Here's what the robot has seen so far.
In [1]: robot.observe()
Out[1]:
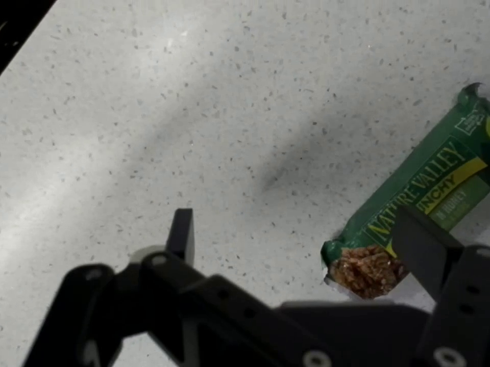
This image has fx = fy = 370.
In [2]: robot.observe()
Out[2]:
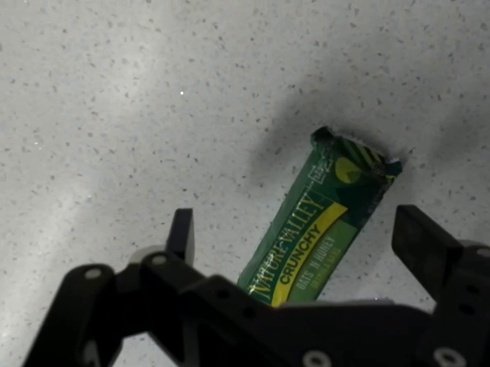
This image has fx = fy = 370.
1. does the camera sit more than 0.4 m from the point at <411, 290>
No
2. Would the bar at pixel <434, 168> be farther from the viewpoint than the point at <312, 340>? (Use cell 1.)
Yes
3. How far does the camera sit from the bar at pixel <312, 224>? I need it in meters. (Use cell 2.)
~0.190 m
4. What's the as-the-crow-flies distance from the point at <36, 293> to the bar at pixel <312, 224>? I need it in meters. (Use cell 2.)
~0.171 m
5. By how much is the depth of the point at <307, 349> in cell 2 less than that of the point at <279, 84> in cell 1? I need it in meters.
0.137 m
